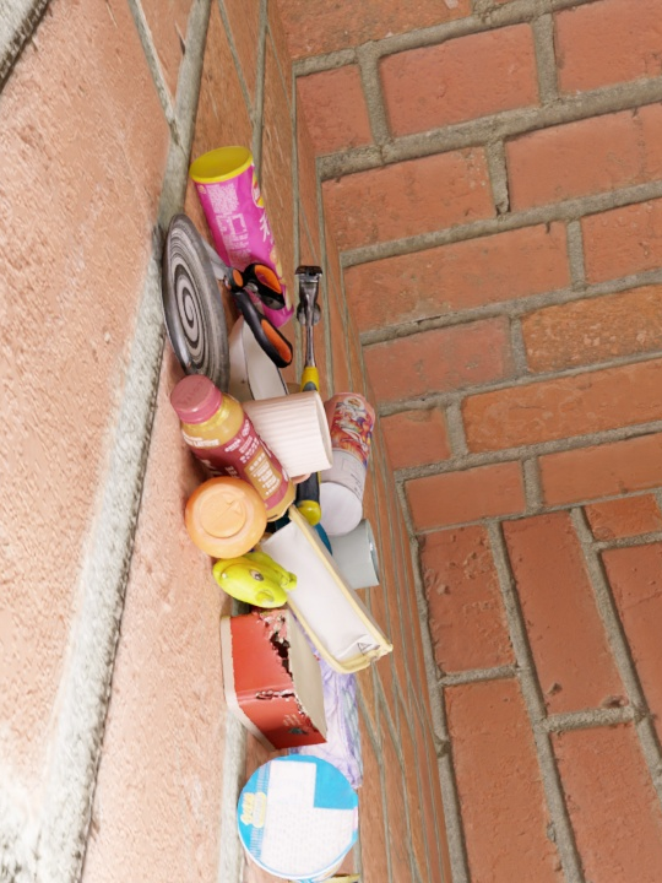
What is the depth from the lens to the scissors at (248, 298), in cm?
119.4
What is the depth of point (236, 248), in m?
1.255
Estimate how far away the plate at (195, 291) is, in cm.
103.6
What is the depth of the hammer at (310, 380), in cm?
124.1
